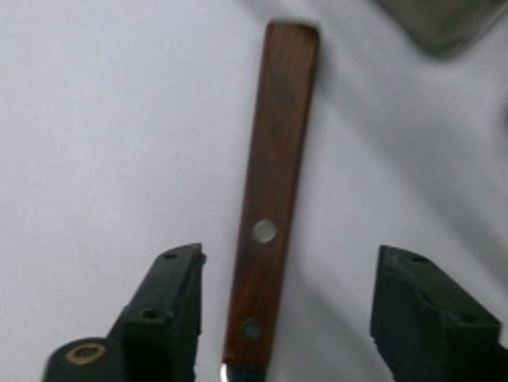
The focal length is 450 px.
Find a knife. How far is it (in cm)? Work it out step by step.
Location: (290, 45)
Endpoints: (238, 253), (284, 260)
Size in the image = √((284 - 238)² + (260 - 253)²) = 47 px
Real size ≈ 1.3 cm
Distance = focal length × real size / size in the image = 450 × 1.3 / 47 = 12.4 cm
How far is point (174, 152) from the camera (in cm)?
13.1
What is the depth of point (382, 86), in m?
0.130
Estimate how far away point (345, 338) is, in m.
0.125
